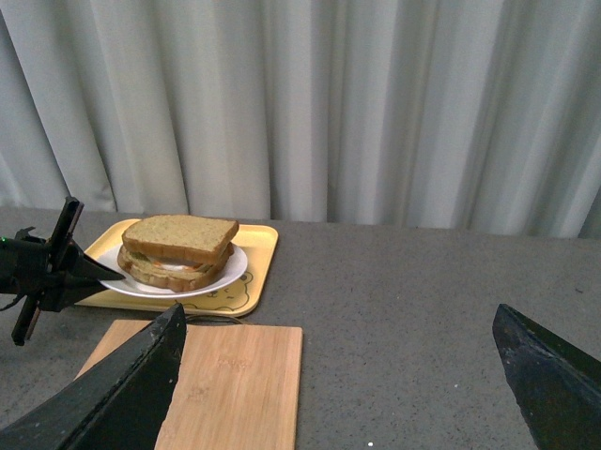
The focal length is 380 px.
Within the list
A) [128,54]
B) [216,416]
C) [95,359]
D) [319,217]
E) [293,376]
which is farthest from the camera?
[319,217]

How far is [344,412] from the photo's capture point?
1.242 ft

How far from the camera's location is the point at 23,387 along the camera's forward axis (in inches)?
15.99

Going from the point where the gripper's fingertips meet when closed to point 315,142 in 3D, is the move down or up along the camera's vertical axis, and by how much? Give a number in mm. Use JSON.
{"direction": "up", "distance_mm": 173}

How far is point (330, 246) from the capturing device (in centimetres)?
65.6

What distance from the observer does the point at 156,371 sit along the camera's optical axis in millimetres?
83

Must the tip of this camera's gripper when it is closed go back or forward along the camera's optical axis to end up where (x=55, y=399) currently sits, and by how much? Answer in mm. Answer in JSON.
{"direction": "back", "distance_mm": 35}

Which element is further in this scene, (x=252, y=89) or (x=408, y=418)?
(x=252, y=89)

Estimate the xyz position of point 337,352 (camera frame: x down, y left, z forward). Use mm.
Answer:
(147, -44, 444)

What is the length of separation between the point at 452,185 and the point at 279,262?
338 millimetres

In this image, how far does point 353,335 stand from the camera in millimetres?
469

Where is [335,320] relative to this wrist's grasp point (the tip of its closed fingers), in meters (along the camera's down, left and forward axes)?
(0.097, -0.038, 0.392)

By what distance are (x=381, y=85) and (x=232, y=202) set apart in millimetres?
339

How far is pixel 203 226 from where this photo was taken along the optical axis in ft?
1.802

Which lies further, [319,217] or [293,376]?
[319,217]

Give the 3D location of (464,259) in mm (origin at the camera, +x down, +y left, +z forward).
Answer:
(49, -271, 617)

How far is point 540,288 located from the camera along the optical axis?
55.0cm

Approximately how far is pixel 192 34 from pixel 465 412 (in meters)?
0.619

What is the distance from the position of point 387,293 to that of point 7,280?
453 millimetres

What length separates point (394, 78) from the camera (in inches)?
23.20

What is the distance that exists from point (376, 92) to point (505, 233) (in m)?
0.364

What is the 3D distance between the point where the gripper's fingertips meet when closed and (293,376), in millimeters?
314

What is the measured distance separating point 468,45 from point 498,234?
0.343m

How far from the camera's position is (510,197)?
26.47 inches

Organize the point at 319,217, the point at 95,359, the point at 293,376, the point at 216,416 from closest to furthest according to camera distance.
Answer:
1. the point at 216,416
2. the point at 293,376
3. the point at 95,359
4. the point at 319,217

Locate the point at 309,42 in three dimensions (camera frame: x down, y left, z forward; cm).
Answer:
(-28.3, -1.3, 56.2)

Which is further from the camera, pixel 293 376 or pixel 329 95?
pixel 329 95
